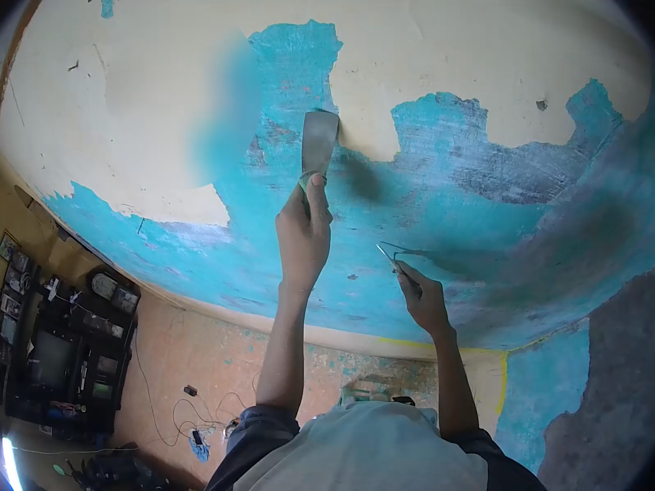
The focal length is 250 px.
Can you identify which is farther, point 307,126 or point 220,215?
point 220,215

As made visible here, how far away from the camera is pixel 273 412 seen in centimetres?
31.6

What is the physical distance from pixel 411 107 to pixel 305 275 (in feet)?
0.766

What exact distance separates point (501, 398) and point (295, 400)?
59.81 inches

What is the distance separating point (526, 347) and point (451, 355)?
3.613 ft

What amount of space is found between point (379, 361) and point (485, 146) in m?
2.007

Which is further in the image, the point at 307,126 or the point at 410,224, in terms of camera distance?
the point at 410,224

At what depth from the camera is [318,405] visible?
172.4 centimetres

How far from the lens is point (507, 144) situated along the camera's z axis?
0.235 metres

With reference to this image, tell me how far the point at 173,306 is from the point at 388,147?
108.31 inches

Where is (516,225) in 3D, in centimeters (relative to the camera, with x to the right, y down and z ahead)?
(33.1, -3.7, 34.8)

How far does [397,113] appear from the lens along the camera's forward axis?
252 mm

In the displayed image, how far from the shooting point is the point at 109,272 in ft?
6.862

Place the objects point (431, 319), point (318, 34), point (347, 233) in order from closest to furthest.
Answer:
1. point (318, 34)
2. point (431, 319)
3. point (347, 233)

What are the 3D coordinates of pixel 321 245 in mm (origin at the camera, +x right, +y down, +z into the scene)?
(-7, 0, 297)

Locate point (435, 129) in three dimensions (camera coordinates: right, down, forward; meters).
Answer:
(0.128, -0.137, 0.256)

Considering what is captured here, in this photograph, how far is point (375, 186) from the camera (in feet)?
1.198

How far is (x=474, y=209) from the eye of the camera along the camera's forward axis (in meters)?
0.351

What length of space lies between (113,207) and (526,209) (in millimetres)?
1068

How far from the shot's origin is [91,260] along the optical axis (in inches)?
69.74

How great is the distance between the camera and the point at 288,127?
30.1 centimetres

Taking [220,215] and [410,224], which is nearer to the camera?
[410,224]

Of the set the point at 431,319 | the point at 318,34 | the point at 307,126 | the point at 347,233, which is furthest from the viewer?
the point at 347,233
